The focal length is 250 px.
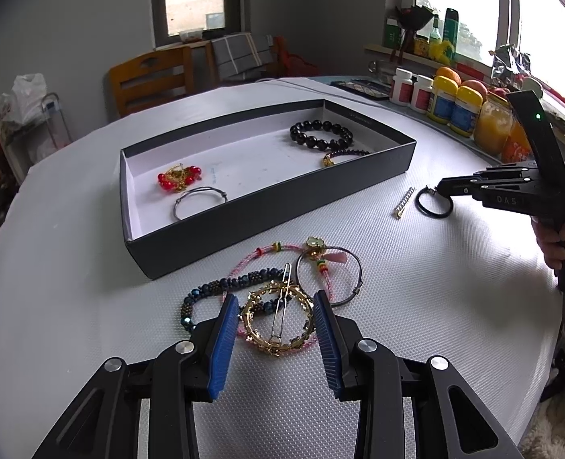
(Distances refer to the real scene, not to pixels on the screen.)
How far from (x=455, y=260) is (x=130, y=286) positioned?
0.26 metres

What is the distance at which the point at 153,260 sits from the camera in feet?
0.48

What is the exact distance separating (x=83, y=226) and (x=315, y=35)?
1453 mm

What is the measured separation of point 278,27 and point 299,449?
1.61 meters

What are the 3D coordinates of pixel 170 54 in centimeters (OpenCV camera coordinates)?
(-52.3, -84.4, 87.2)

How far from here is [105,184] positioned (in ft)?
0.83

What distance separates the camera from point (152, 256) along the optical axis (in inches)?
5.68

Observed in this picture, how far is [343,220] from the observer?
20.5 cm

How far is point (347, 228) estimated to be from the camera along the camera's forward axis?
0.20 meters

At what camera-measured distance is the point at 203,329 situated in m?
0.09

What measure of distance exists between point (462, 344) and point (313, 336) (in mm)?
107

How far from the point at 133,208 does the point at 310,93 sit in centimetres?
47.5

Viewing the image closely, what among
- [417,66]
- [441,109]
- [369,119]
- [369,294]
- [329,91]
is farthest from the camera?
[417,66]

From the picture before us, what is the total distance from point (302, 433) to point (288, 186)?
0.513ft

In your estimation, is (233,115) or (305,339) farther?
(233,115)

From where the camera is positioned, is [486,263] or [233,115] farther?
[233,115]

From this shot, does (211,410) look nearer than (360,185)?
Yes

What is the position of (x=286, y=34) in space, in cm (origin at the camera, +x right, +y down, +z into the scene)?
(3.3, -113.8, 111.2)

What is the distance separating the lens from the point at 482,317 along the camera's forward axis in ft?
0.44

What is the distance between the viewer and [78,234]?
0.19 metres

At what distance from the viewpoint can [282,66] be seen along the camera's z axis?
42.69 inches

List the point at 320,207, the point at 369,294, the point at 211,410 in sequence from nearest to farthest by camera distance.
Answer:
1. the point at 211,410
2. the point at 369,294
3. the point at 320,207

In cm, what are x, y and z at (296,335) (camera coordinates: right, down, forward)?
(0.8, 6.1, 13.4)
